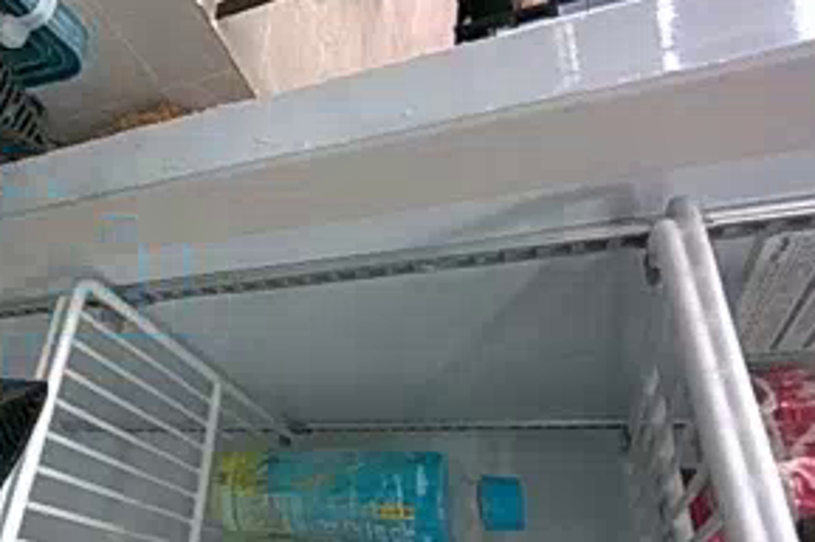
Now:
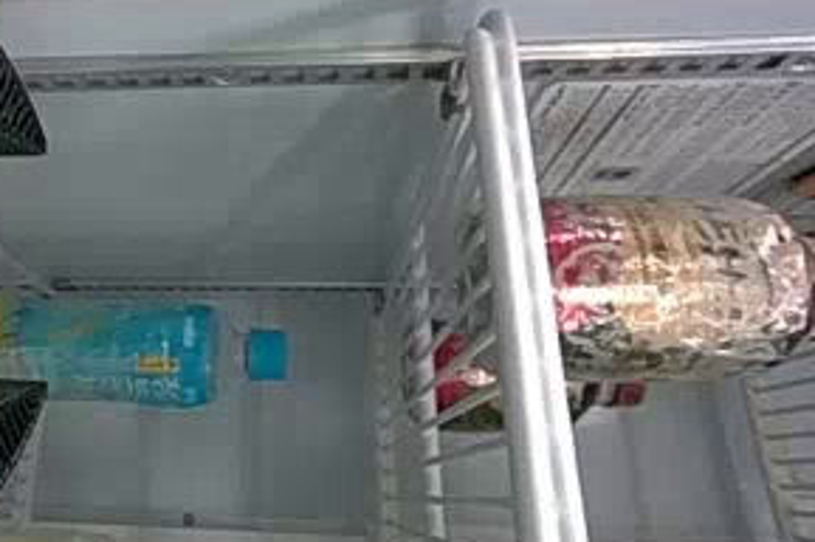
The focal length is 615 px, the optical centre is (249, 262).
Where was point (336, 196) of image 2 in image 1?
[556, 343]
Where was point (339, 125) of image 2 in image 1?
[546, 288]
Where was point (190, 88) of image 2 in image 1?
[403, 275]
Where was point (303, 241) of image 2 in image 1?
[528, 383]
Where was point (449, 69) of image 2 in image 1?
[647, 240]
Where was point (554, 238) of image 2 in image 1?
[787, 411]
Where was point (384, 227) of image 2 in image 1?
[615, 367]
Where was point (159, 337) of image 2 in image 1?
[393, 485]
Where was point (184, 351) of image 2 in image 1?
[418, 499]
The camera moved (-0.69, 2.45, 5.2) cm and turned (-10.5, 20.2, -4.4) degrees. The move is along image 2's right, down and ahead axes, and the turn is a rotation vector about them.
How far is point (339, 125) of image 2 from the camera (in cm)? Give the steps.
Match in image 1: (546, 288)
Lens distortion: small
With the camera's turn undone = (546, 288) rotated by (10.5, -20.2, 4.4) degrees = (311, 189)
Disparity in y = 189 - 125 = 64 px
Pixels from centre = 189 - 262 = -73 px
Depth = (focal length * move down - pixels from centre * move ahead) / disparity = (615 * 2.45 - (-73) * 5.2) / 64 = (1506.75 - (-379.6)) / 64 = 1886.35 / 64 = 29.5 cm
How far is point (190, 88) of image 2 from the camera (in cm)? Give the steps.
Match in image 1: (403, 275)
Lens distortion: small
With the camera's turn undone = (403, 275) rotated by (10.5, -20.2, 4.4) degrees = (186, 165)
Disparity in y = 165 - 88 = 77 px
Pixels from centre = 165 - 262 = -97 px
Depth = (focal length * move down - pixels from centre * move ahead) / disparity = (615 * 2.45 - (-97) * 5.2) / 77 = (1506.75 - (-504.4)) / 77 = 2011.15 / 77 = 26.1 cm
